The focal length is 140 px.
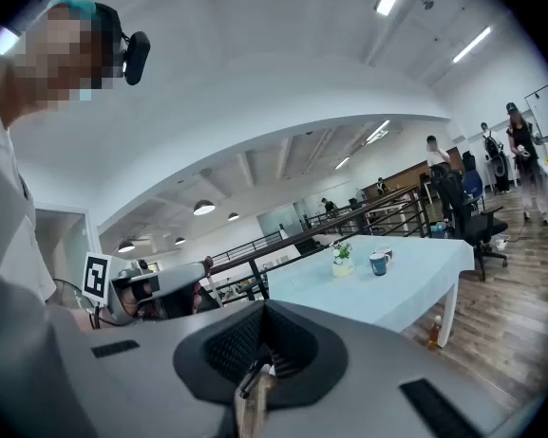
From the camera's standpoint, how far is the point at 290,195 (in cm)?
659.0

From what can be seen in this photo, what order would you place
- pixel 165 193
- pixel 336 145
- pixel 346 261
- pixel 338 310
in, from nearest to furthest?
1. pixel 338 310
2. pixel 346 261
3. pixel 165 193
4. pixel 336 145

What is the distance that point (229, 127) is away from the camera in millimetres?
1458

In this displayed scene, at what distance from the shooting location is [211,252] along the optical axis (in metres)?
6.036

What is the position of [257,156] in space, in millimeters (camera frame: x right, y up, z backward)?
(-521, 2081, -4587)

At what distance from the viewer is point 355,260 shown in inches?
33.34

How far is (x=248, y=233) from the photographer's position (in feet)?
21.234

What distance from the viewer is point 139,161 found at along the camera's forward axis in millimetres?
1347

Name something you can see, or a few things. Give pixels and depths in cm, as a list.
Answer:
- blue cup [377, 263]: 55.1 cm

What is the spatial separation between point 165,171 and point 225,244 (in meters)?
5.243

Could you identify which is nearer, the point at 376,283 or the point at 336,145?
the point at 376,283

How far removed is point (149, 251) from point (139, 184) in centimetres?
371.9

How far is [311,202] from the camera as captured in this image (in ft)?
21.828

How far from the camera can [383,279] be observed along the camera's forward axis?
0.524 meters

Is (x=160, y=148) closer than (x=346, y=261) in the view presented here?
No

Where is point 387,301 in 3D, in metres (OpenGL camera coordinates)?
(0.404, -0.282, -0.391)

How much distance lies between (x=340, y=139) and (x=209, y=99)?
189.48 inches

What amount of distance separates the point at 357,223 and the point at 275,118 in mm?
1515
